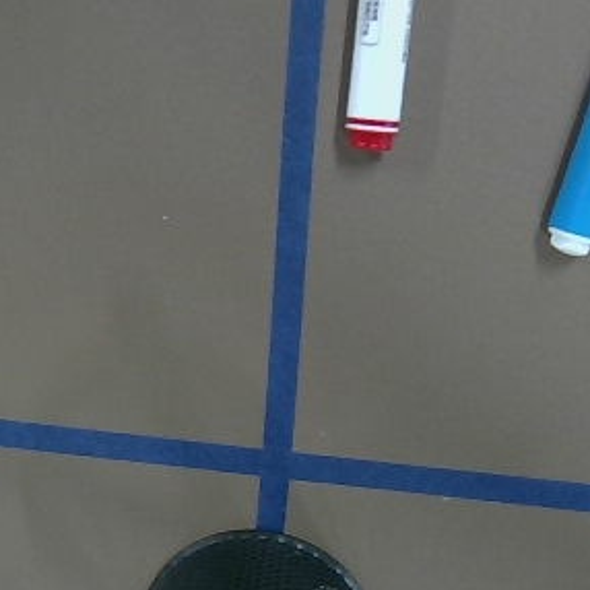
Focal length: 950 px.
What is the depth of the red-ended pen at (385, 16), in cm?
26.9
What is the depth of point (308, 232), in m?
0.30
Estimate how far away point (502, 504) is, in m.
0.32
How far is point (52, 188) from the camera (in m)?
0.30
